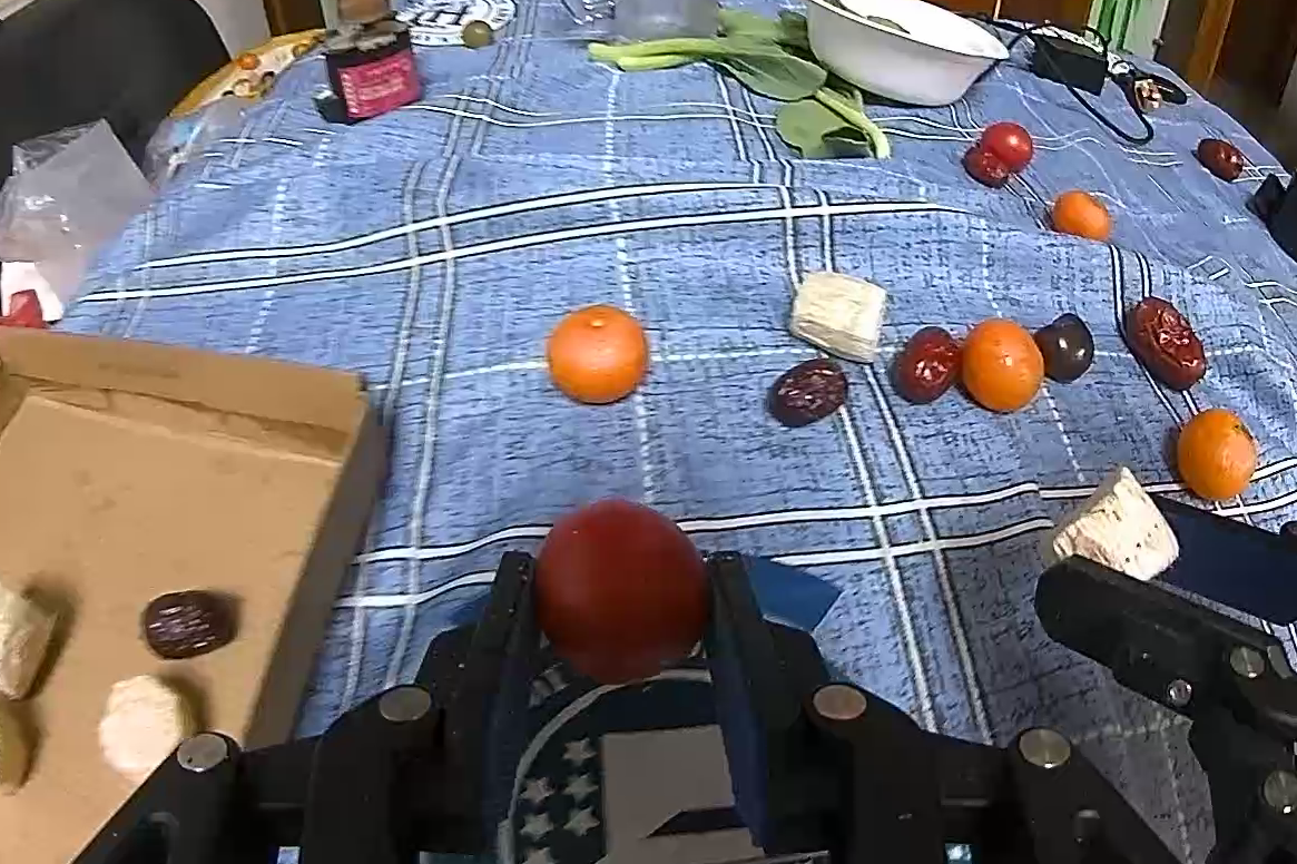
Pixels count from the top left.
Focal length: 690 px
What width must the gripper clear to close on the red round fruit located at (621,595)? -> 2.8 centimeters
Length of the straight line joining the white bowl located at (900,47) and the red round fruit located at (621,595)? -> 37.1 centimeters
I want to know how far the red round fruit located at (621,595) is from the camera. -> 10.3 centimeters
